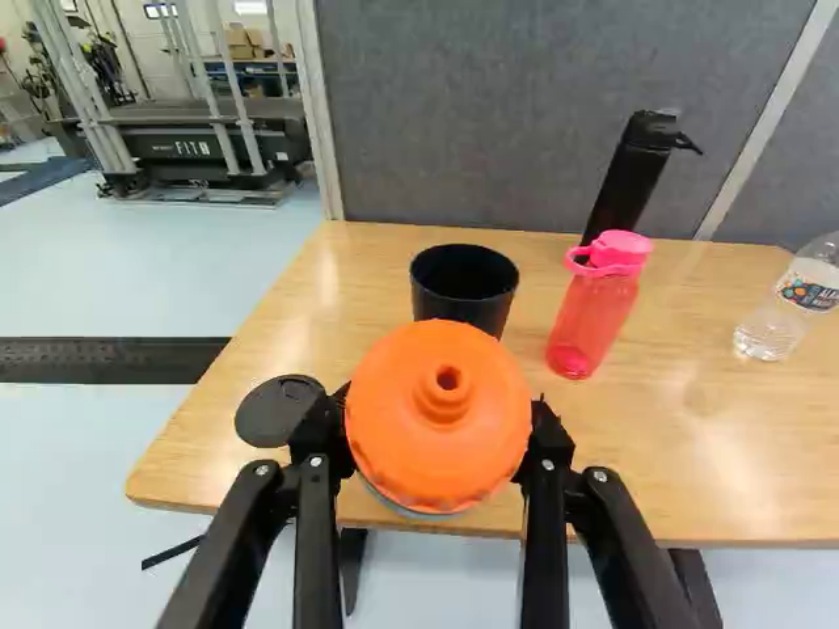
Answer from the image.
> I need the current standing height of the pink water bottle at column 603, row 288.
approximately 6.7 in
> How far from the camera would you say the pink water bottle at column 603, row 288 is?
approximately 12.0 in
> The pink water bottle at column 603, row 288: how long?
approximately 6.9 in
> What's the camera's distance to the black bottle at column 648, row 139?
approximately 17.2 in
